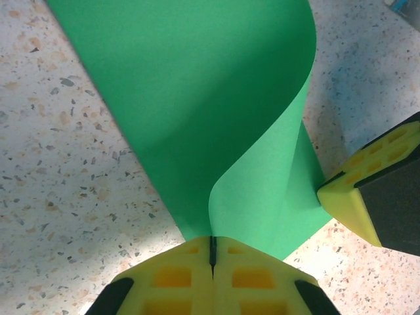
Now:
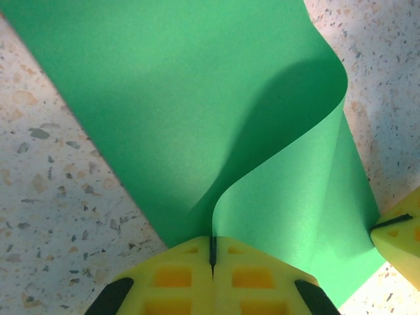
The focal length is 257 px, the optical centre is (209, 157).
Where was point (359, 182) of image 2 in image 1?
[309, 147]
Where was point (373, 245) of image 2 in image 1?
[320, 204]
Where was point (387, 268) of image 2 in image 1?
[335, 225]
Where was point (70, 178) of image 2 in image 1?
[86, 116]
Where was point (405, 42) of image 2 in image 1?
[342, 43]
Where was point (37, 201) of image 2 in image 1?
[61, 131]
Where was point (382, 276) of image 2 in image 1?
[332, 231]
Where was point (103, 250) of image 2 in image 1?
[106, 174]
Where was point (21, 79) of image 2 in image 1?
[58, 44]
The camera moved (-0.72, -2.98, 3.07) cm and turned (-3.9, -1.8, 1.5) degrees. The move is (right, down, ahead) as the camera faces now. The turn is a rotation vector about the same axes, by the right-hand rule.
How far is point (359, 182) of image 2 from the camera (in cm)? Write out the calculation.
Same point in image 1: (309, 147)
Lens distortion: small
With the camera's turn undone = (309, 147) rotated by (3.9, 1.8, -1.5) degrees = (318, 126)
Parallax in y = 126 - 182 = -56 px
Pixels from centre = 126 - 157 = -31 px
Depth = (focal length * move down - pixels from centre * move ahead) / parallax = (257 * (-2.98) - (-31) * 3.07) / (-56) = (-765.86 - (-95.17)) / (-56) = -670.69 / (-56) = 12.0 cm
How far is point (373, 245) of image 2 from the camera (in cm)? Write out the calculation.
Same point in image 1: (320, 204)
Lens distortion: small
With the camera's turn undone = (320, 204) rotated by (3.9, 1.8, -1.5) degrees = (330, 184)
Parallax in y = 184 - 245 = -61 px
Pixels from centre = 184 - 157 = 27 px
Depth = (focal length * move down - pixels from centre * move ahead) / parallax = (257 * (-2.98) - 27 * 3.07) / (-61) = (-765.86 - 82.89) / (-61) = -848.75 / (-61) = 13.9 cm
